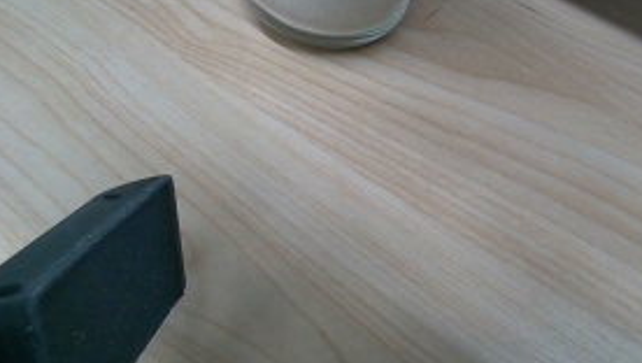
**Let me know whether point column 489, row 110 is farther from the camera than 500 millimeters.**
nope

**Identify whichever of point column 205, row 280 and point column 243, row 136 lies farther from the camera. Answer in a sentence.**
In terms of distance to the camera, between point column 205, row 280 and point column 243, row 136 the larger belongs to point column 243, row 136.

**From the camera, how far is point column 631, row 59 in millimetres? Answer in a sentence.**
Point column 631, row 59 lies at roughly 219 millimeters from the camera.

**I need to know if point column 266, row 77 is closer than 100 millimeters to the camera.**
nope

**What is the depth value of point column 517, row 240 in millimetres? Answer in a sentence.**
Relative to the camera, point column 517, row 240 sits at a depth of 152 millimeters.

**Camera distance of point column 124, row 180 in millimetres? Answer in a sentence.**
The camera is separated from point column 124, row 180 by 151 millimeters.

